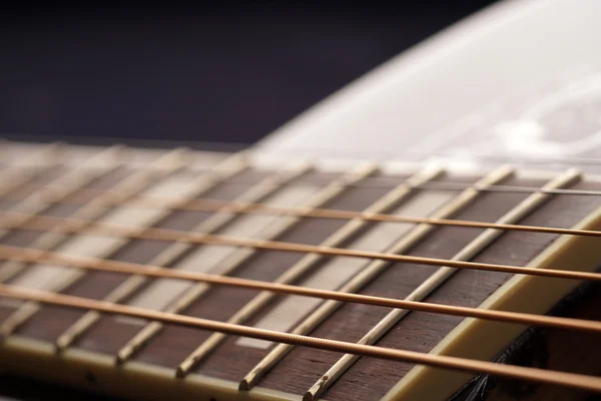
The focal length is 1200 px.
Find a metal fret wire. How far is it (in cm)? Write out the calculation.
Location: (368, 278)
Endpoints: (239, 384), (508, 167)
Apparent size = sqrt((508 - 239)**2 + (384 - 167)**2) = 346 px
Actual size ~ 4.7 cm
Depth = focal length * actual size / apparent size = 1200 * 4.7 / 346 = 16.3 cm
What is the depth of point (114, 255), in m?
0.20
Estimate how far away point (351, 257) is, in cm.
16.6
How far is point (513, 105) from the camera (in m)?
0.21
